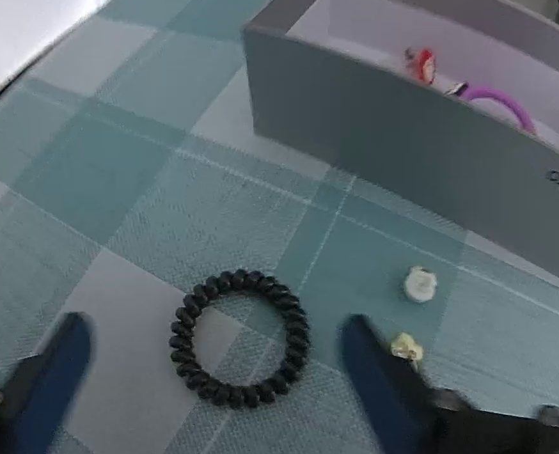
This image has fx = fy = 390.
1. Can you tell if point <21, 235> is more than 78mm away from the camera?
Yes
2. Camera distance of point <241, 11>? In millimeters, please. Roughly is fine.
Somewhere near 244mm.
3. State how much farther from the camera point <445, 323> is than point <39, 373>. In millimeters, please. Roughly is fine.
Roughly 74mm.
